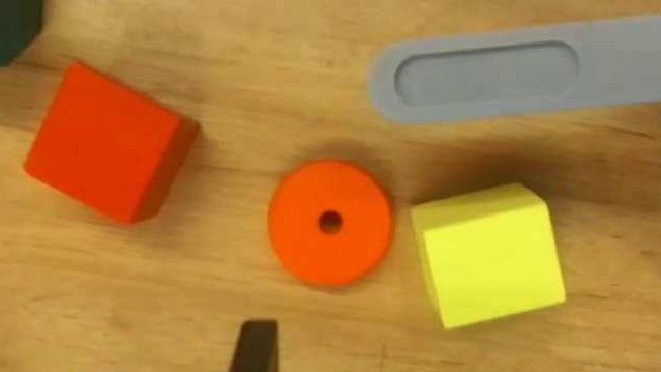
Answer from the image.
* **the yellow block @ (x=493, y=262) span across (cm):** 3.6
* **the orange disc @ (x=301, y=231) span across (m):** 0.037
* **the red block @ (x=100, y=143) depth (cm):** 19.8
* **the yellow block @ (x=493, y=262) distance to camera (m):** 0.203
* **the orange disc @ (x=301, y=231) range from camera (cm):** 22.0
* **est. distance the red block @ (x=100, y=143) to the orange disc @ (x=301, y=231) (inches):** 2.4
